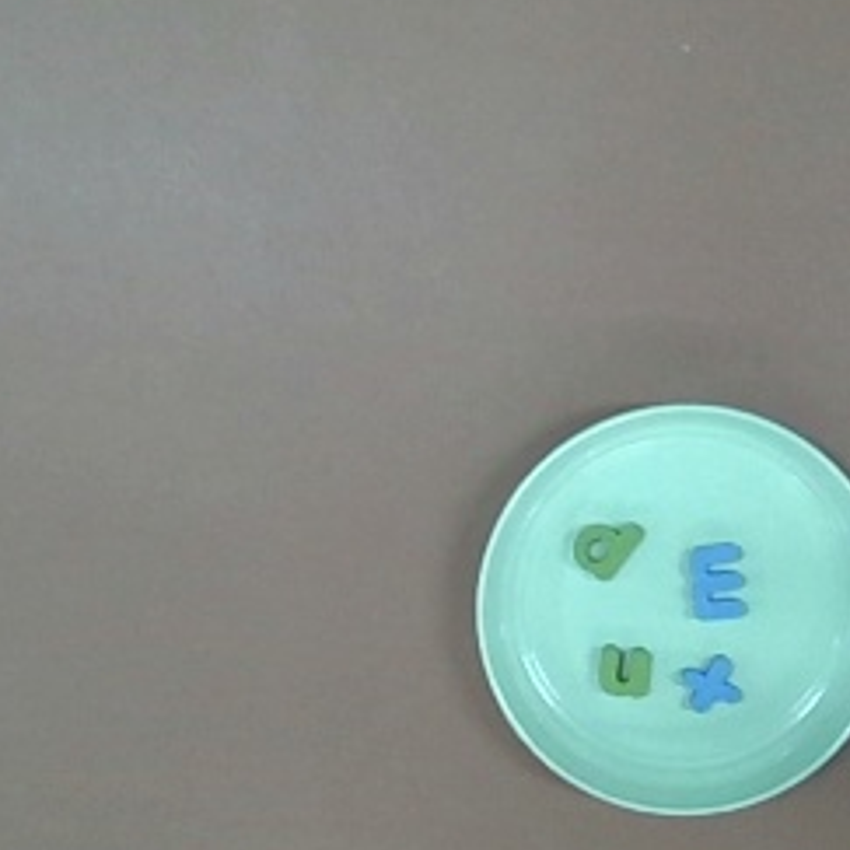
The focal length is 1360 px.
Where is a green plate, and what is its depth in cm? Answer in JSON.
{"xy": [687, 571], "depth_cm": 67.1}
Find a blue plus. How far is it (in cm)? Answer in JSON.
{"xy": [708, 683], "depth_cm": 67.1}
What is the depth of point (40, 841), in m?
0.686
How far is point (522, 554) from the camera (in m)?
0.663
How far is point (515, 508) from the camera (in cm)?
65.0
